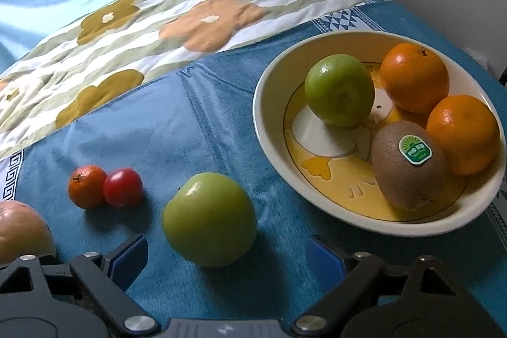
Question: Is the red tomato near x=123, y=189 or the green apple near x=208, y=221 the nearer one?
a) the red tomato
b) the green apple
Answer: b)

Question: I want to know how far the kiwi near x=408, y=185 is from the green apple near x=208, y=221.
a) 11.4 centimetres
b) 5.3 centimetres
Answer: a)

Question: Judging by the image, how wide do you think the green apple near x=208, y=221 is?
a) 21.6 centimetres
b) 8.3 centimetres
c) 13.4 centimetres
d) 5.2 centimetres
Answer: d)

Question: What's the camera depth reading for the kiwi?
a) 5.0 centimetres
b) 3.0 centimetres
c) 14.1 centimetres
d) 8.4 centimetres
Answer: c)

